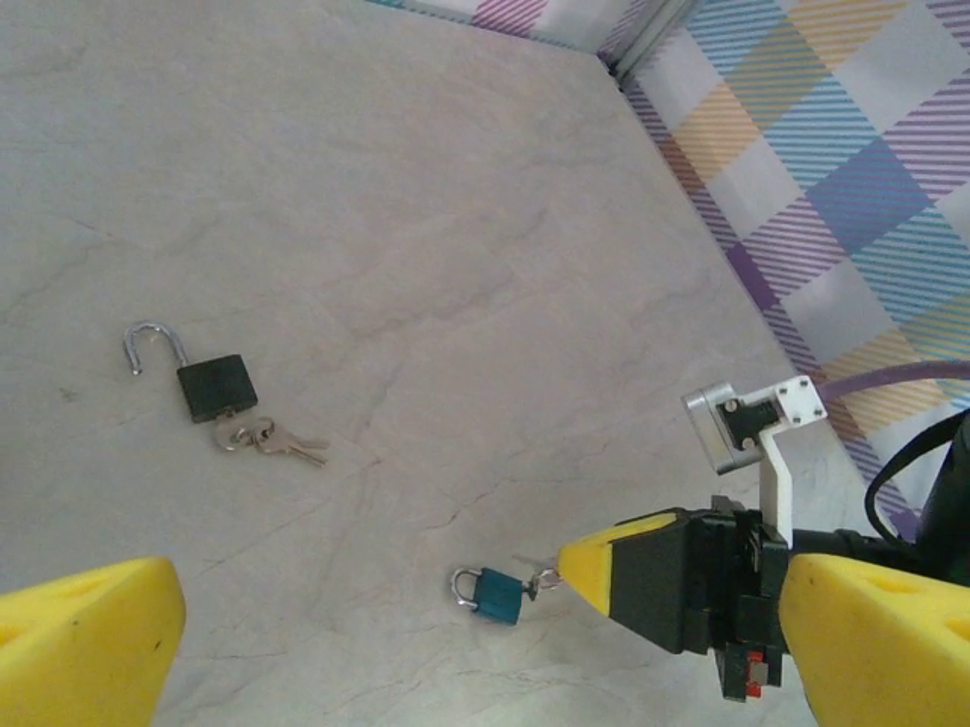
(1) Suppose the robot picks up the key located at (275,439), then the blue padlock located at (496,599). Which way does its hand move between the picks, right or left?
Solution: right
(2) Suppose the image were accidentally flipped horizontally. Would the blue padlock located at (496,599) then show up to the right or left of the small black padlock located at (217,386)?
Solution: left
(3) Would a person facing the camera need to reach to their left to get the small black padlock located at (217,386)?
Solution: no
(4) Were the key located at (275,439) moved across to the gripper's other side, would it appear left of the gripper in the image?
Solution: no
